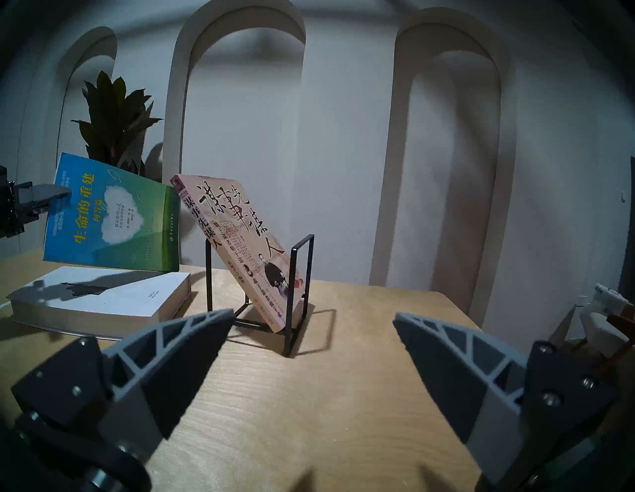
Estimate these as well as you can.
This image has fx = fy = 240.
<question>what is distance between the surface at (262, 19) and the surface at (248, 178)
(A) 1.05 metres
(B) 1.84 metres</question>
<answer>A</answer>
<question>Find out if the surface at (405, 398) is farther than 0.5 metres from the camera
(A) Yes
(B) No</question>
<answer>B</answer>
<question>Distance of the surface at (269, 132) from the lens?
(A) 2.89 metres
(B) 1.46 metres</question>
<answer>B</answer>
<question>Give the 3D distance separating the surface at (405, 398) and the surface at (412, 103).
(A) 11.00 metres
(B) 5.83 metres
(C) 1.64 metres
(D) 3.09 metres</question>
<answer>C</answer>
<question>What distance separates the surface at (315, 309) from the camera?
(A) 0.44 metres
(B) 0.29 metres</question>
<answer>A</answer>
